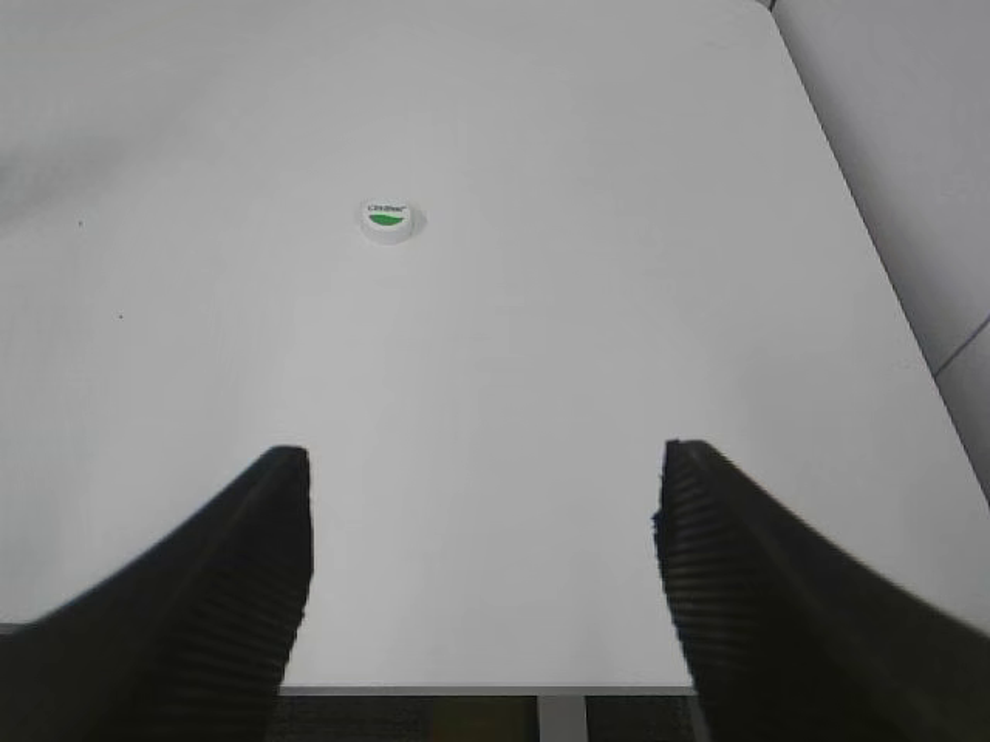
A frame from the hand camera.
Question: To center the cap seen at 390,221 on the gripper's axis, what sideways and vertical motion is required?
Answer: Left 0.056 m, then down 0.052 m.

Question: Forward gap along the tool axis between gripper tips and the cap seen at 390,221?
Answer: Roughly 0.357 m.

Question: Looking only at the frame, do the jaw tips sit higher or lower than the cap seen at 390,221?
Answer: Lower.

